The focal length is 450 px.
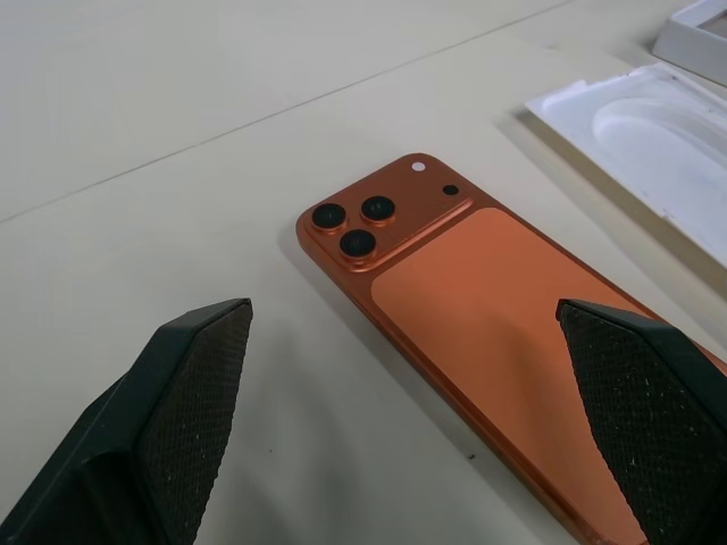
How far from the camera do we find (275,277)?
0.607 ft

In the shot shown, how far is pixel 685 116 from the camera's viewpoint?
227 mm

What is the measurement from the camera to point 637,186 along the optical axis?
20.1 cm

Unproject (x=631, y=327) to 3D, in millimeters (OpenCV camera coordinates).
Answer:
(46, 9, 76)

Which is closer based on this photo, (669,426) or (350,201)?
(669,426)

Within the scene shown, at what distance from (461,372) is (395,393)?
0.030m

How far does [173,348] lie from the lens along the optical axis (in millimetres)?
70

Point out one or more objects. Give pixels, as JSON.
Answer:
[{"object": "phone", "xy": [489, 319]}]

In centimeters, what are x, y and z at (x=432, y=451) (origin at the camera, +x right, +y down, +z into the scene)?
(2.1, 5.3, 13.5)

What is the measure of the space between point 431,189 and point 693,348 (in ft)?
0.415

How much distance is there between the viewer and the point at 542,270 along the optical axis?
0.157 meters

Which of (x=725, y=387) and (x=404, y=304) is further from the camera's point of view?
(x=404, y=304)

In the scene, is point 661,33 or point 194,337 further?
point 661,33

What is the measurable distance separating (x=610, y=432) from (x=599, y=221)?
0.146 meters

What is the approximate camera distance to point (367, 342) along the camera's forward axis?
6.54 inches

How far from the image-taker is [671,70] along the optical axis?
0.822 ft

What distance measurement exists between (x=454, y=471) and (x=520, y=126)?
7.46 inches

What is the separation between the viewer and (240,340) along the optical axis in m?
0.096
